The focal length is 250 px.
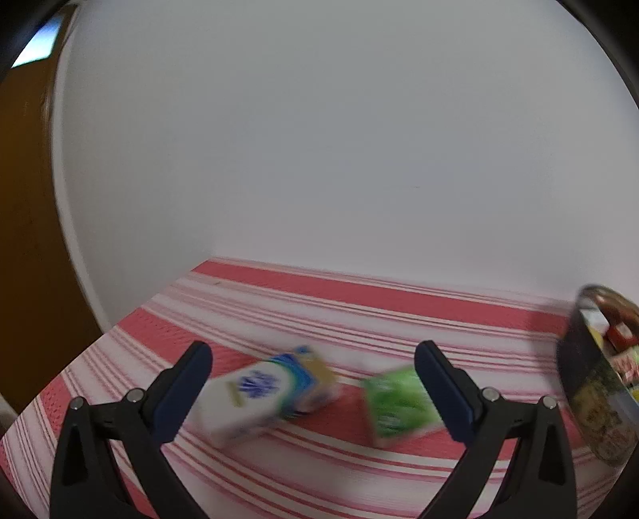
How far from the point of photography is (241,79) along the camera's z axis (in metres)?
0.316

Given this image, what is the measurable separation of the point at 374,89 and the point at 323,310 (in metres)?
0.330

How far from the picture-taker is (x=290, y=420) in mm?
195

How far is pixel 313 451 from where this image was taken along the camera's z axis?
0.549ft

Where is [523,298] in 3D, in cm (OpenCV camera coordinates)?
(36.9, 4.9, 31.6)

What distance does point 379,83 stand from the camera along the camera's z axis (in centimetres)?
26.1

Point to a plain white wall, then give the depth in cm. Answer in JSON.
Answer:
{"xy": [319, 139], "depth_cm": 33.2}

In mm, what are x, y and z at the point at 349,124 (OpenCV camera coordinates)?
(50, -211, 307)

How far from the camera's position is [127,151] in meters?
0.477

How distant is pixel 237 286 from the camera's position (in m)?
0.420

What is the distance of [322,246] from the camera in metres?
0.413

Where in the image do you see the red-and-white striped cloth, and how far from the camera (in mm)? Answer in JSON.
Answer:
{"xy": [359, 295], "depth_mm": 383}

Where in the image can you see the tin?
(590, 383)

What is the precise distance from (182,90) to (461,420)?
2.014ft

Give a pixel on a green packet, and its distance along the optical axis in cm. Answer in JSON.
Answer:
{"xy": [399, 399], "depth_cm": 18.2}

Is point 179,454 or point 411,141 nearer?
point 179,454

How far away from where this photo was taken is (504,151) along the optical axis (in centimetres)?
23.9

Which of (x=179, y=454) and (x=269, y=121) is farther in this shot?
(x=269, y=121)

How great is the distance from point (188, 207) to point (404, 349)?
0.498 meters

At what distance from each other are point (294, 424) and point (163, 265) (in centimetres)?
60.4

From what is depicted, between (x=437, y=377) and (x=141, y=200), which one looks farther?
(x=141, y=200)

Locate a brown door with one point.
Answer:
(24, 239)
